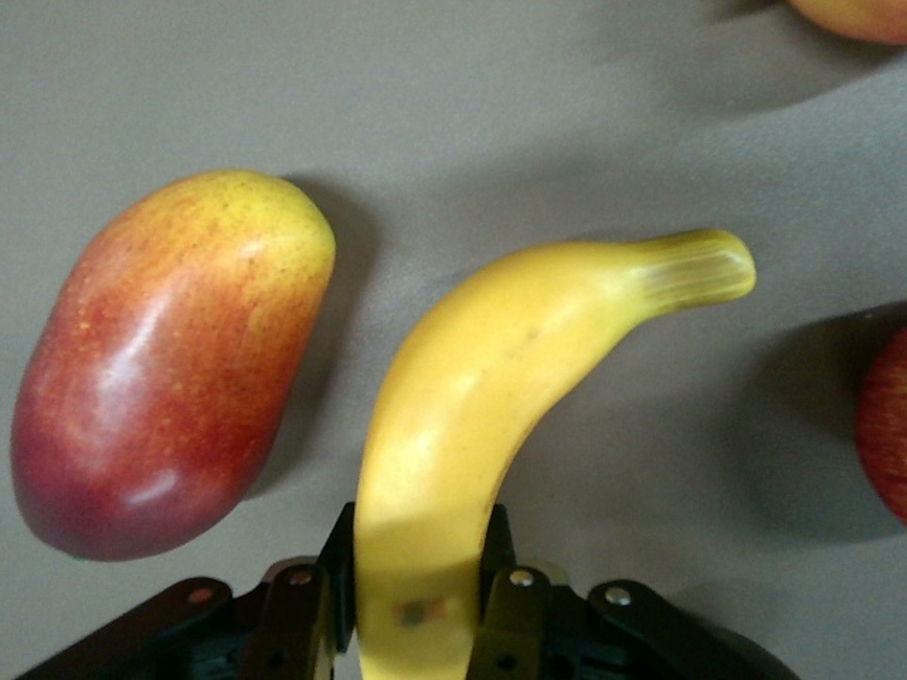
The longest measurement of the mango at (170, 354) is around 112 millimeters.
